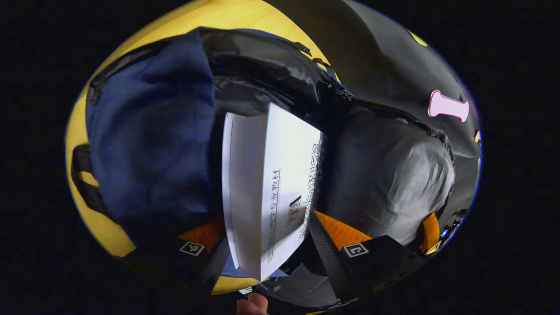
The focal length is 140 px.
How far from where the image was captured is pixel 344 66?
11.22 inches

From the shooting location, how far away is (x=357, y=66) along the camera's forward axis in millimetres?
268

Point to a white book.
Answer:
(271, 183)

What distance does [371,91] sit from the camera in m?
0.321

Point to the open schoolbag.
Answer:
(153,131)

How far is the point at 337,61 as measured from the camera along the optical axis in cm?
28.0

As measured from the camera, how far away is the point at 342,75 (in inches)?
12.53

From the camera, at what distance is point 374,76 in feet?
0.880

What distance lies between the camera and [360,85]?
0.322m

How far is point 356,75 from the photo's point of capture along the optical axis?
0.298 meters
